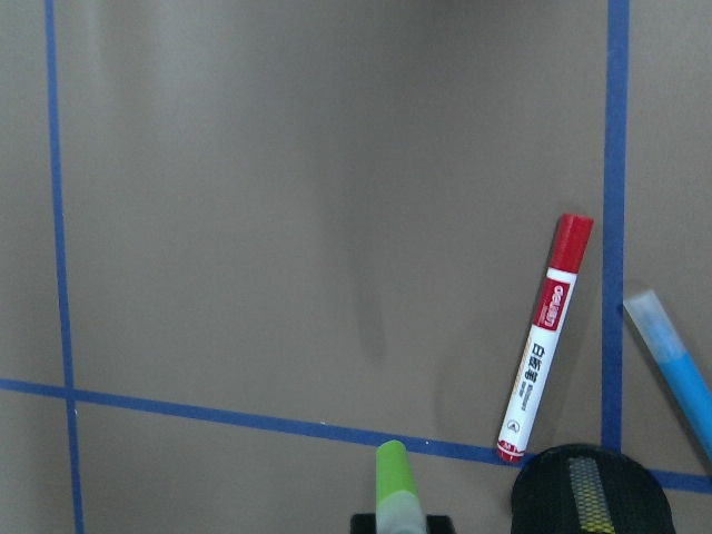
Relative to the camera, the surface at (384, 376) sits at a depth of thirteen inches.
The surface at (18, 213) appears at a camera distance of seventeen inches.
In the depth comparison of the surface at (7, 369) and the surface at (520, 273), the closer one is the surface at (520, 273).
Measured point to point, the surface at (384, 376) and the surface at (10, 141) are fourteen inches apart.
